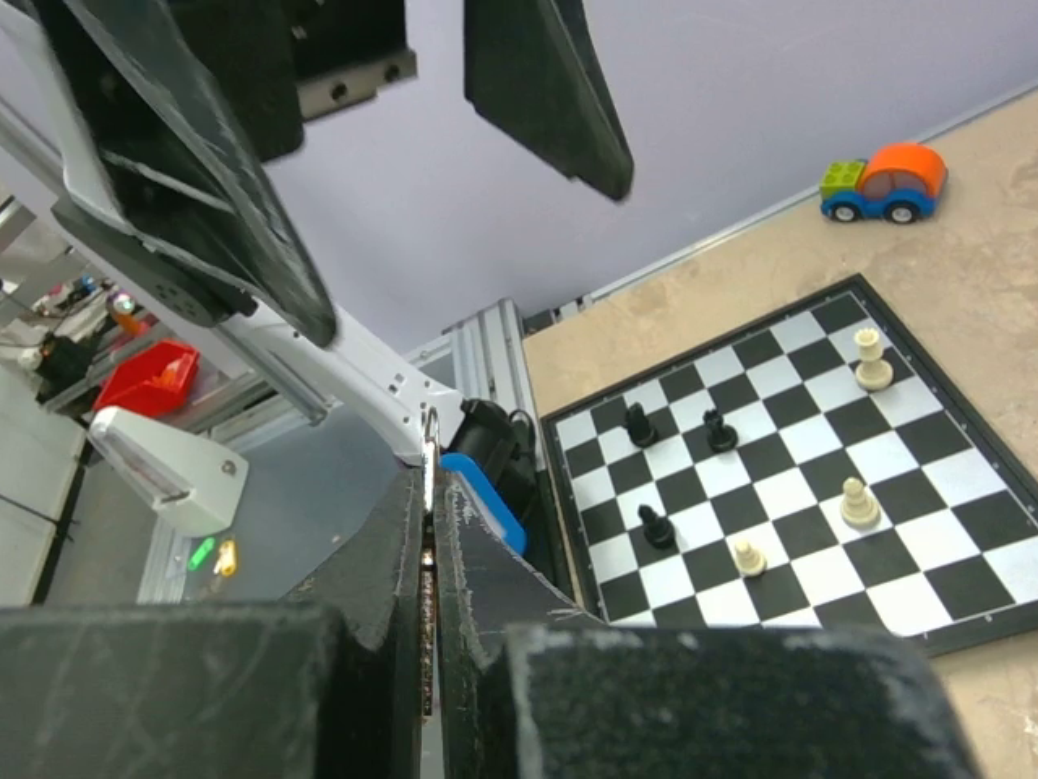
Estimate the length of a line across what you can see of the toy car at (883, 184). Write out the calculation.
Actual span ≈ 6.1 cm
Opposite edges: (883, 148), (883, 216)
Span in the image = 216 − 148 = 68 px
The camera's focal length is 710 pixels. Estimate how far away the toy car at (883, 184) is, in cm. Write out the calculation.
Depth = focal length × actual span ÷ span in the image = 710 × 6.1 ÷ 68 = 63.7 cm
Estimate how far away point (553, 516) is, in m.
0.641
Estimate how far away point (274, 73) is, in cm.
19.6
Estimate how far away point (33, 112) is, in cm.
67.1
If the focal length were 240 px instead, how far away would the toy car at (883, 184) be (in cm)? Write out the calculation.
Depth = focal length × actual span ÷ span in the image = 240 × 6.1 ÷ 68 = 21.5 cm
